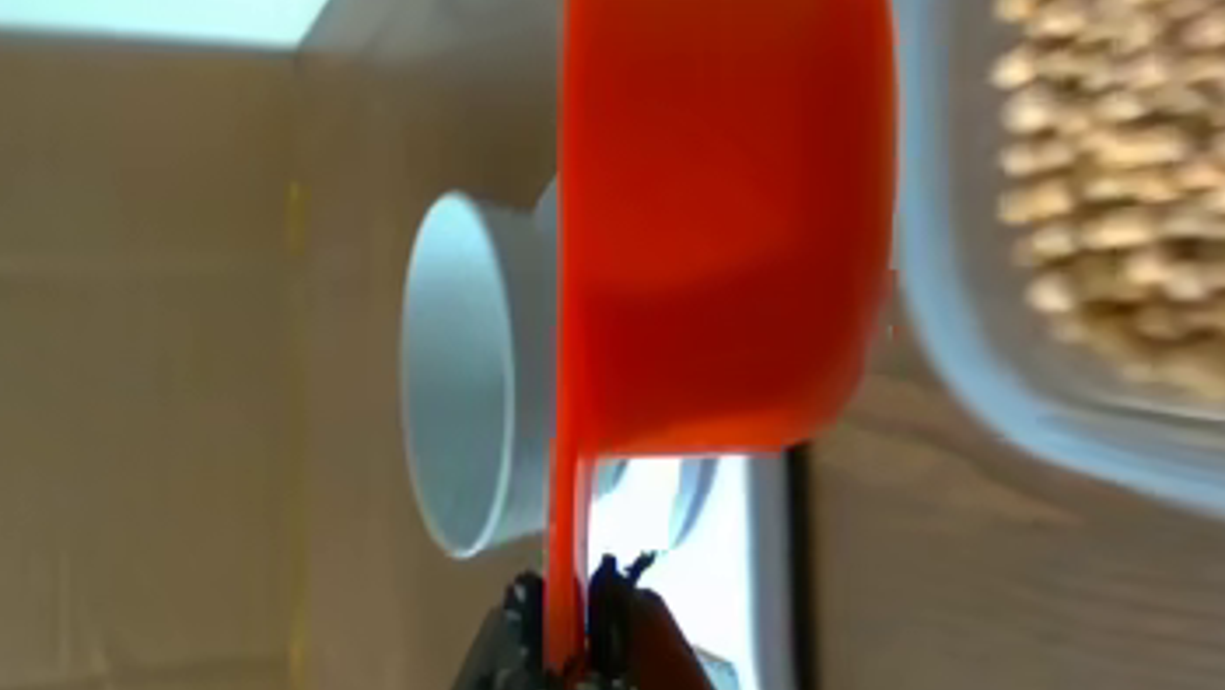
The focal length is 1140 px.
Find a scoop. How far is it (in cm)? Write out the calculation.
Position in the image: (722, 148)
Edges: (563, 258), (888, 268)
Size in pixels = √((888 − 563)² + (268 − 258)²) = 325 px
True size ≈ 2.9 cm
Distance = focal length × true size / size in pixels = 1140 × 2.9 / 325 = 10.2 cm
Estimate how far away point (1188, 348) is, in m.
0.16
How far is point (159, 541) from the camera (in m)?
1.09
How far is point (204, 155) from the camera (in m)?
1.12
